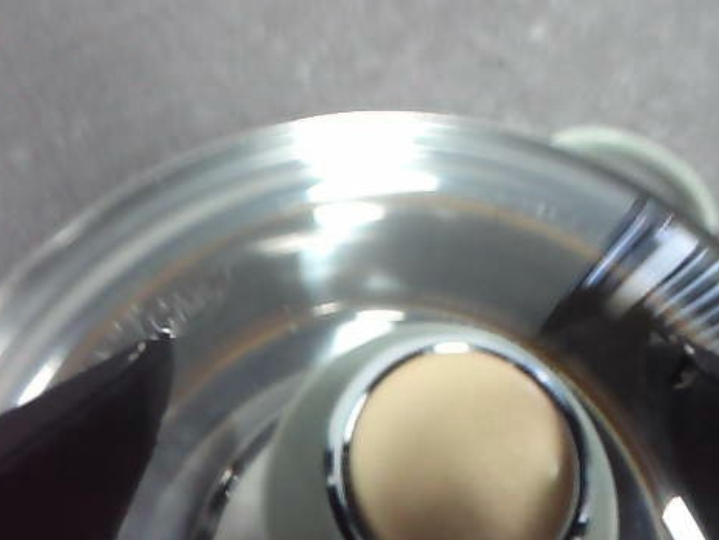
The separation between the fingertips and the lid at pixel (x=369, y=195) measures 10 centimeters.
The gripper's vertical error to the knob at pixel (x=460, y=457), expressed in its own frame, is 1 centimeter down.
